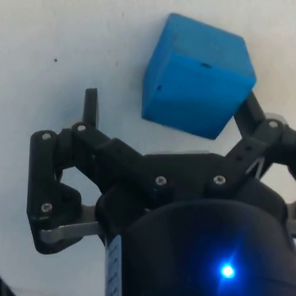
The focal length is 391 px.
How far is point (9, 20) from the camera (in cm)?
25.8
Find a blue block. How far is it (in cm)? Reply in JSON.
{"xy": [199, 73], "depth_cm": 19.7}
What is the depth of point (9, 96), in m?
0.30
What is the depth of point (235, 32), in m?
0.25
